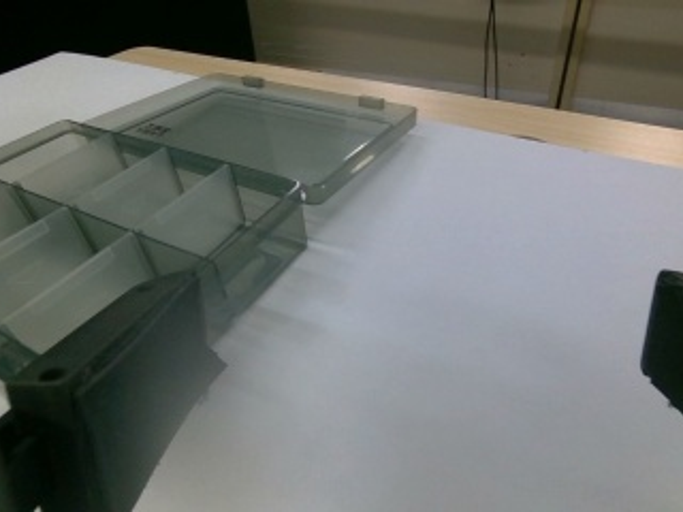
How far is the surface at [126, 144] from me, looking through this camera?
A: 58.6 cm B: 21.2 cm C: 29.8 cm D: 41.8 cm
C
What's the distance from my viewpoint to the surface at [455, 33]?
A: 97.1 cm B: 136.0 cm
B
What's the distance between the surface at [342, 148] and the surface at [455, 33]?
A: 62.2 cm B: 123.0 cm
B
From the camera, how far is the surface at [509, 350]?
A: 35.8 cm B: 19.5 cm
B
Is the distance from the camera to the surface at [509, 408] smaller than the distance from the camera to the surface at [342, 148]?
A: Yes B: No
A
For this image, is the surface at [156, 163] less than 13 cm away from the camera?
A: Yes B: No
B
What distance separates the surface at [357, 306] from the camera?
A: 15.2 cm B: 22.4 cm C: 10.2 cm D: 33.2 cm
B
